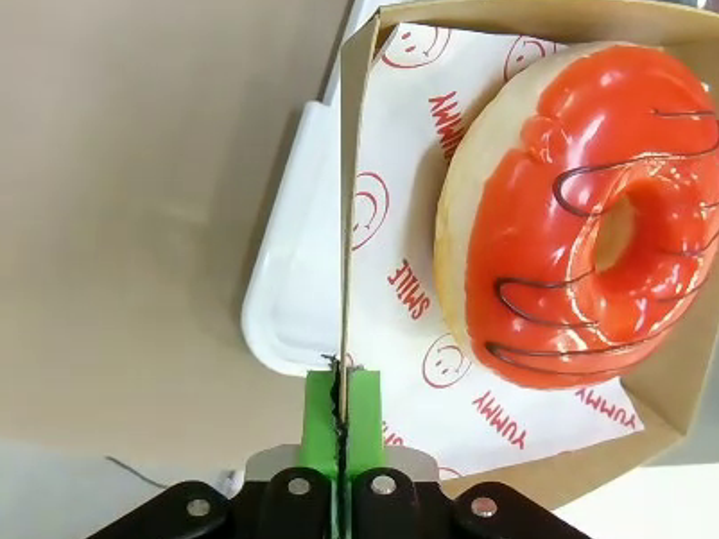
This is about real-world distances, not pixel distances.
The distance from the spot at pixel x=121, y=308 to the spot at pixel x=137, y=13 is 187mm.
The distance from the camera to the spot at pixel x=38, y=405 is 382mm.
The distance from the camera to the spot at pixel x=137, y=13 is 357mm.
